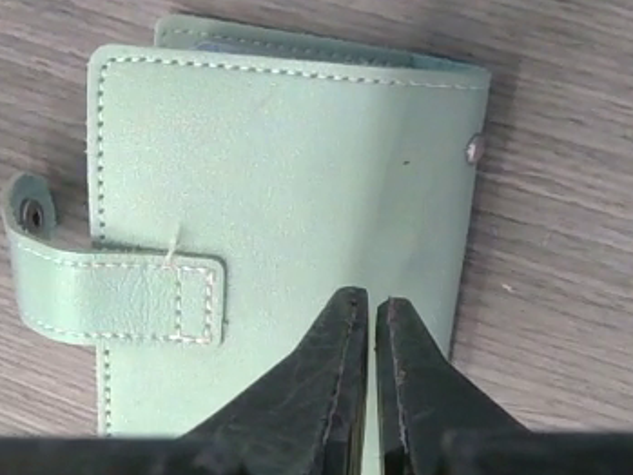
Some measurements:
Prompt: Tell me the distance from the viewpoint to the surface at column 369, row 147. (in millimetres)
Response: 157 mm.

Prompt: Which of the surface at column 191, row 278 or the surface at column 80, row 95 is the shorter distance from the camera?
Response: The surface at column 191, row 278.

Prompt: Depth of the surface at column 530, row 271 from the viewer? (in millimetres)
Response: 173 mm.

